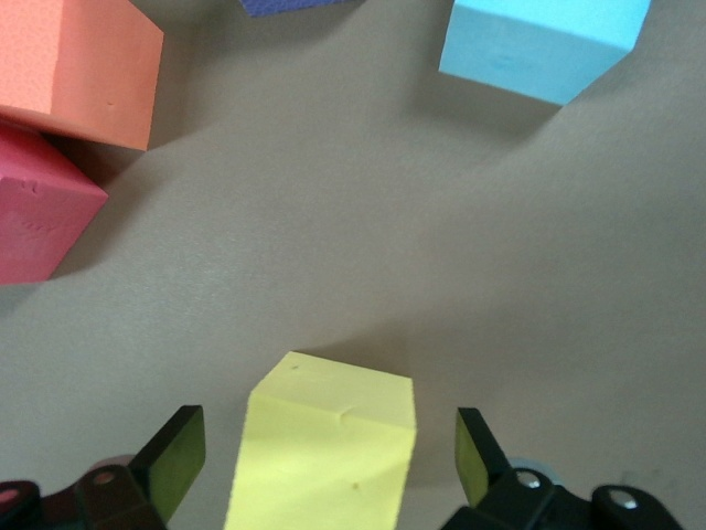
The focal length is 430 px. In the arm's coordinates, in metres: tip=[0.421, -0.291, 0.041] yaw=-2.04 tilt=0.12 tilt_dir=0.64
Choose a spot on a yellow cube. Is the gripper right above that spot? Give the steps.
Yellow cube: pixel (327, 453)
Where the gripper would land: (329, 431)
Error right in the picture ≈ 0.000 m
Error up in the picture ≈ -0.003 m
Picture right, in the arm's axes = (cos(yaw), sin(yaw)) = (cos(-2.04), sin(-2.04)) = (-0.452, -0.892)
Picture up, in the arm's axes = (-sin(yaw), cos(yaw)) = (0.892, -0.452)
Move = error right * picture right + error up * picture up = 0.000 * (-0.452, -0.892) + (-0.003) * (0.892, -0.452) = (-0.003, 0.001) m
New position = tip + move = (0.421, -0.291) + (-0.003, 0.001) = (0.418, -0.290) m
Distance to move = sqrt((-0.003)^2 + 0.001^2) = 0.003 m
Lined up (within 0.02 m)? 0.003 < 0.02, so yes
